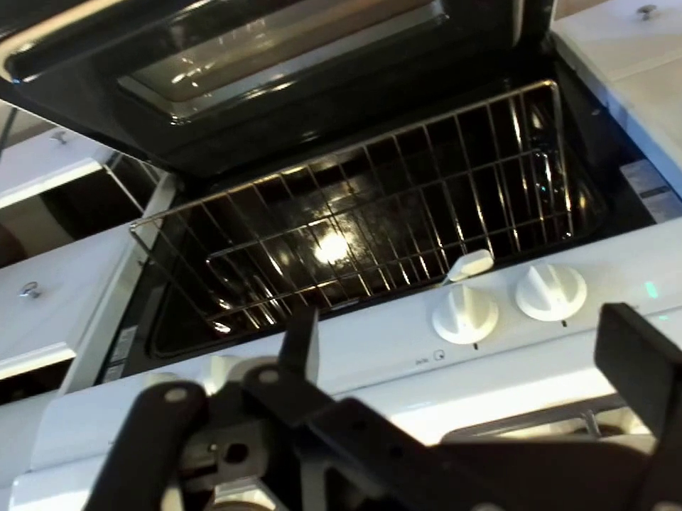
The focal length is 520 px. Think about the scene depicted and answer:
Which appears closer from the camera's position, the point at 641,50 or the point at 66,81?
the point at 66,81

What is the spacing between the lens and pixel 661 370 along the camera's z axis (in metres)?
0.12

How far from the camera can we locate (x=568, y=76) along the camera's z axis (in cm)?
80.3

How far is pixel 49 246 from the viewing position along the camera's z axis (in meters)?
1.29

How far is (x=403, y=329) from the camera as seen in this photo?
49.5 centimetres

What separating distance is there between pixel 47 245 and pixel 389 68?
990 mm

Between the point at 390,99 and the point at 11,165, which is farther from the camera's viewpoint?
the point at 11,165

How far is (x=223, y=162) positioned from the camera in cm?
89.2

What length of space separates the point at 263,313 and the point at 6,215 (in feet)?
2.38

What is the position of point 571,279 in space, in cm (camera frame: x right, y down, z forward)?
(20.0, 2.1, 44.4)

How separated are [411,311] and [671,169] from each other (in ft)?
1.14

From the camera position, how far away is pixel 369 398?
471mm

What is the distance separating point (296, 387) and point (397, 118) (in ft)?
2.65

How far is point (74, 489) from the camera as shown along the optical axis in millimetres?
534

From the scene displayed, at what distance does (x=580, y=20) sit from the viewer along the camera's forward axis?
0.94 metres

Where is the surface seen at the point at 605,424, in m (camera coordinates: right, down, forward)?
(0.235, 0.150, 0.452)

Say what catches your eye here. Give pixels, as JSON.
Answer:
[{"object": "oven rack", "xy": [369, 204]}]

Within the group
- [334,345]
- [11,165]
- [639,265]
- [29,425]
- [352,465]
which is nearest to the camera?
[352,465]
